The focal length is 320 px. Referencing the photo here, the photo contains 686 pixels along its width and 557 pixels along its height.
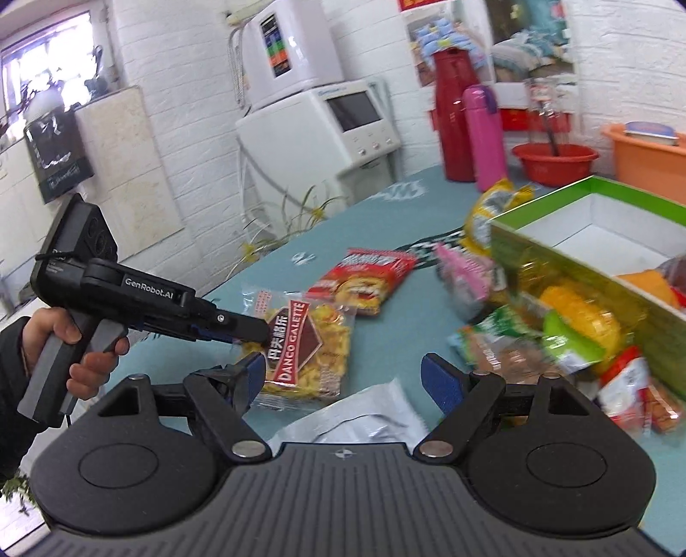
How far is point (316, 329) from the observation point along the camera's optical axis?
9.29 inches

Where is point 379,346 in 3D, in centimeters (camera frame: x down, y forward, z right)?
(5.8, 26.9, 2.9)

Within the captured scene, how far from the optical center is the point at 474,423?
0.211 ft

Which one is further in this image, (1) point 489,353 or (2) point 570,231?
(2) point 570,231

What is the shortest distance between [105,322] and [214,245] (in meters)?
0.896

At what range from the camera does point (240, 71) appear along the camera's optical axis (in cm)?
78.5

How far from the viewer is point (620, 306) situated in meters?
0.150

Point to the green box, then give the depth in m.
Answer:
[592,232], 0.317 m

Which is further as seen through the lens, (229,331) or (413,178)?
(413,178)

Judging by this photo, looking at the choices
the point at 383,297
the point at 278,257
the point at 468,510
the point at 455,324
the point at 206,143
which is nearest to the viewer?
the point at 468,510

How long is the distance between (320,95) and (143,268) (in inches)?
28.48

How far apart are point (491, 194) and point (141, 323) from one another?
35.0cm

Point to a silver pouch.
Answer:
(365, 411)

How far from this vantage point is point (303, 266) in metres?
0.450

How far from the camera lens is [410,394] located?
0.711ft

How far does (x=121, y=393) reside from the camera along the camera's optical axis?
0.068 m

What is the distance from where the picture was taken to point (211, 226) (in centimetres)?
100.7

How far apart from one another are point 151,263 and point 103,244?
772 millimetres

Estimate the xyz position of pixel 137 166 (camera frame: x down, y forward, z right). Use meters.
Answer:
(-0.343, 0.779, -0.635)
